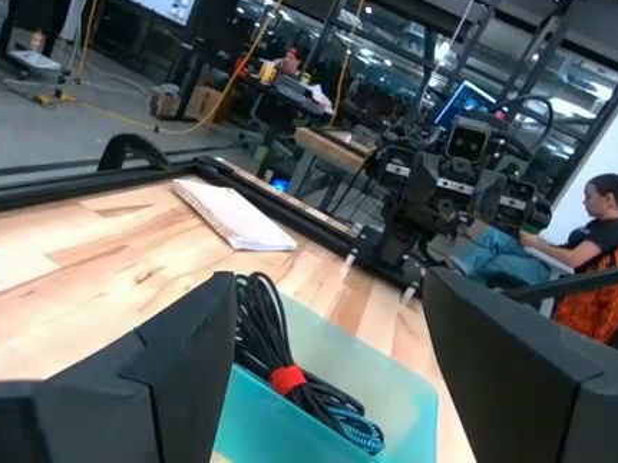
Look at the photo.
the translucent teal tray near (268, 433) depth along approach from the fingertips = 0.123 m
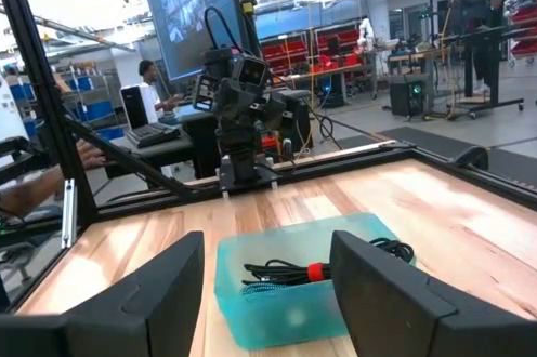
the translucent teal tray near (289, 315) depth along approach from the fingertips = 0.154 m
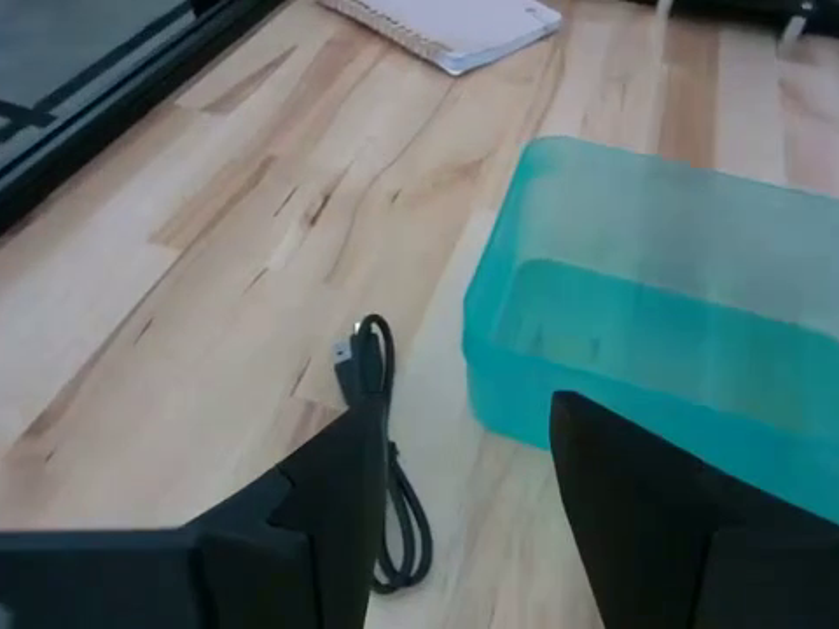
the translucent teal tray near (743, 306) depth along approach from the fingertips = 0.172 m
